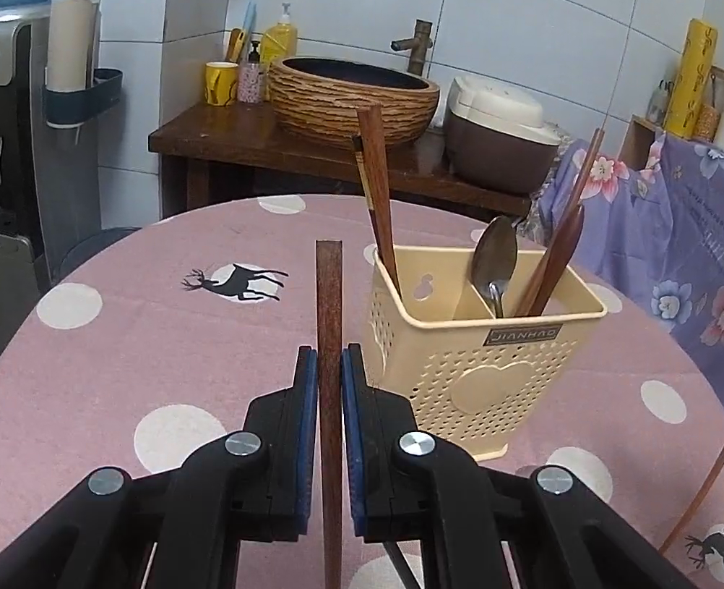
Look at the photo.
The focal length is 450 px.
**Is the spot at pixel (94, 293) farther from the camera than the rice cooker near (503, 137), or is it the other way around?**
the rice cooker near (503, 137)

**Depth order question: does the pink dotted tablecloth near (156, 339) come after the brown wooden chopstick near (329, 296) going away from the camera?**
yes

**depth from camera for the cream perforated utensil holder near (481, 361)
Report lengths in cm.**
roughly 24.0 centimeters

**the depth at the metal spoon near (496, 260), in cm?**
roughly 27.4 centimeters

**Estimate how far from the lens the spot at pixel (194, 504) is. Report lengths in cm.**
roughly 6.3 centimeters

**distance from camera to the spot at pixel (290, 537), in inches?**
roughly 2.7 inches

